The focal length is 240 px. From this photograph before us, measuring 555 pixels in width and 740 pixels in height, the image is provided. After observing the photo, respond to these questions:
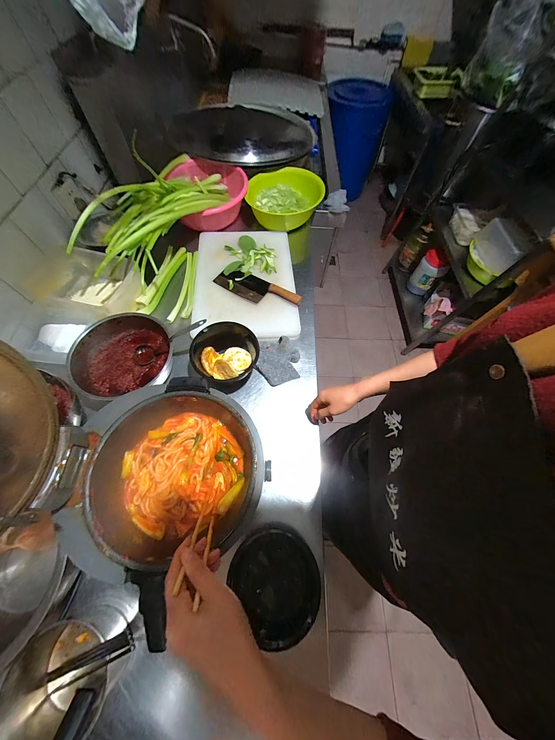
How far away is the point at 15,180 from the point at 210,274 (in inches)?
21.33

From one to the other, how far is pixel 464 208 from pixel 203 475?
2.026m

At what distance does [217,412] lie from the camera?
50.6 cm

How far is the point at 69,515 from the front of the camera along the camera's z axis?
1.238ft

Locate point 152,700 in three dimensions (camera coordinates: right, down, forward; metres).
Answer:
(-0.213, 0.563, 0.413)

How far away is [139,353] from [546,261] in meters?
1.611

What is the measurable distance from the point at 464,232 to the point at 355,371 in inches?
39.99

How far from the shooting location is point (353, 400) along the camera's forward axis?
1.679ft

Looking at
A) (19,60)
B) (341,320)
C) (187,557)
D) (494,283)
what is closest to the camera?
(187,557)

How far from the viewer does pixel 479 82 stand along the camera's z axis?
118.3cm

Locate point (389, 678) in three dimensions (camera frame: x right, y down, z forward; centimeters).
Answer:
(46.7, 128.2, 100.6)

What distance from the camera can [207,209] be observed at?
2.760 feet

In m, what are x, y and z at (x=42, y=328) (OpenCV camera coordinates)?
(-0.687, -0.121, 0.708)

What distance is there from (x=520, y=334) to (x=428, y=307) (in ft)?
5.225

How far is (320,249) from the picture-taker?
129.2cm

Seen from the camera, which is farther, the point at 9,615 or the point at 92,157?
the point at 92,157

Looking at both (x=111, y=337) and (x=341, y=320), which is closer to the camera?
(x=111, y=337)

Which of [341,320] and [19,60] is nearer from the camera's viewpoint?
[19,60]

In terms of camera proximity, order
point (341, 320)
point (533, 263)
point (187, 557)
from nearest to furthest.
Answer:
point (187, 557) < point (533, 263) < point (341, 320)

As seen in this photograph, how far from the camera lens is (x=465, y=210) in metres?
1.473

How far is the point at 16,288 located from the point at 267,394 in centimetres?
71.3

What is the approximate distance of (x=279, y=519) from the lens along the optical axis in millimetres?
556

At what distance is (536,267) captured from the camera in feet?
3.442
